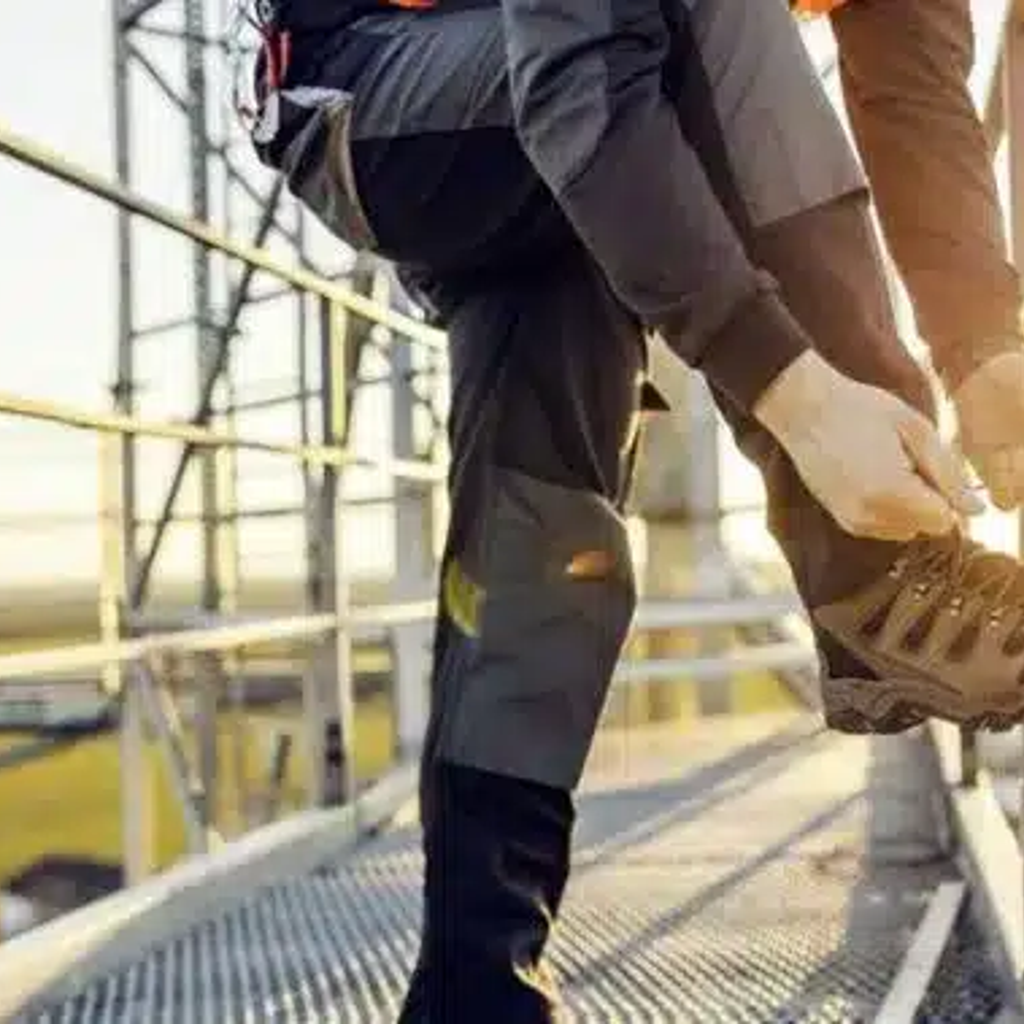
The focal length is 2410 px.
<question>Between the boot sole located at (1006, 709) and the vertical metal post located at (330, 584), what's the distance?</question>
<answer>That's roughly 2.9 m.</answer>
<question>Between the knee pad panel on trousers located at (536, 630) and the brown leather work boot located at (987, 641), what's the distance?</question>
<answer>That's roughly 0.5 m.</answer>
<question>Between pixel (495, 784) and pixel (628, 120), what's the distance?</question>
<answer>That's roughly 0.7 m.</answer>
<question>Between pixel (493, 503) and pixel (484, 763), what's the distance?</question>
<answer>That's roughly 0.2 m.</answer>
